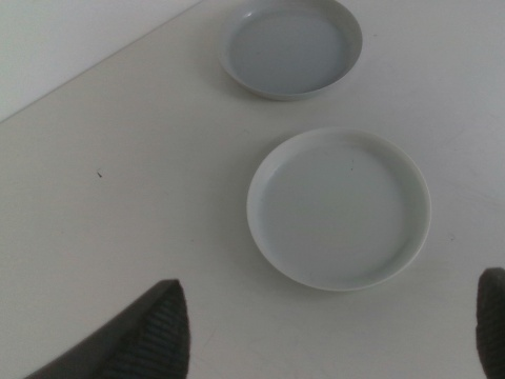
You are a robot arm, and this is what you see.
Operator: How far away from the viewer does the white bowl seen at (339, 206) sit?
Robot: ~508 mm
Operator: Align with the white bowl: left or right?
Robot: right
